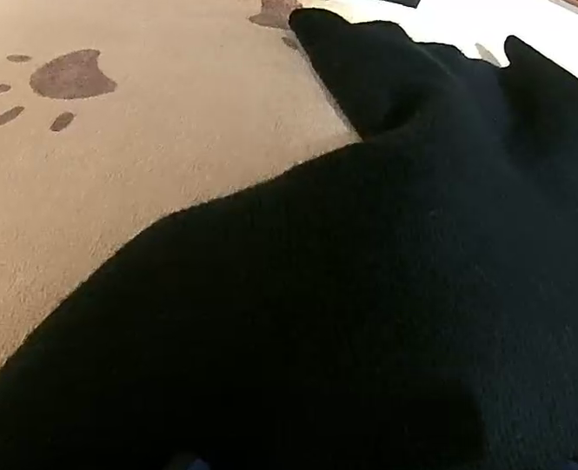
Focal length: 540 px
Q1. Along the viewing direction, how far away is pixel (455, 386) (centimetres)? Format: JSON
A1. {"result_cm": 12.6}

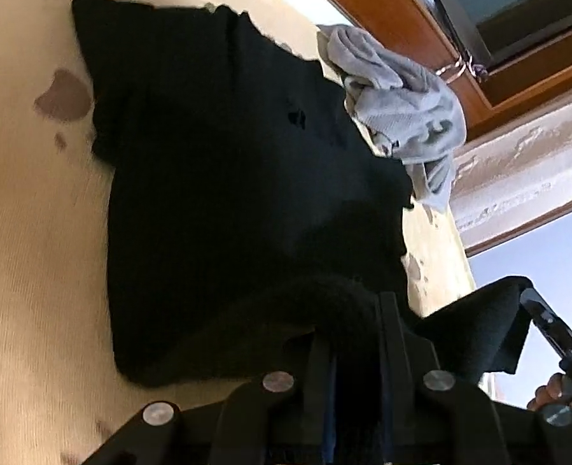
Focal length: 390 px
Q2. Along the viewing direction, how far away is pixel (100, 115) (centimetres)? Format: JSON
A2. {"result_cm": 20.9}

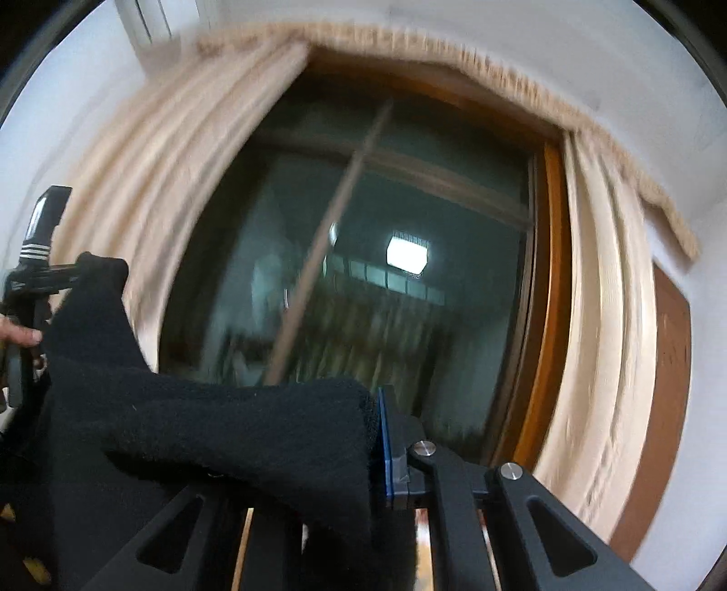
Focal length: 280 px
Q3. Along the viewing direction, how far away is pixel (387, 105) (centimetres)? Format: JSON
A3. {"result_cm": 100.6}

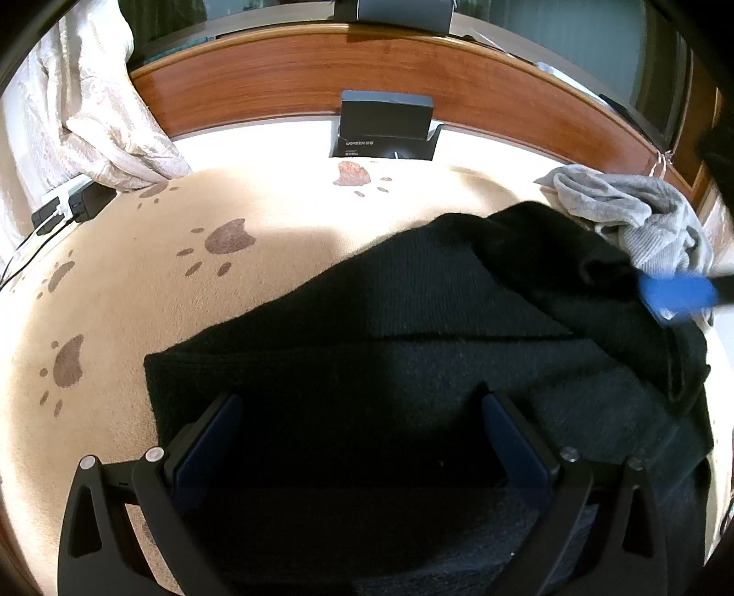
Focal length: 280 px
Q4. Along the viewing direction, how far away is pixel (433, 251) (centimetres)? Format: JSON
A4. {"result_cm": 15.8}

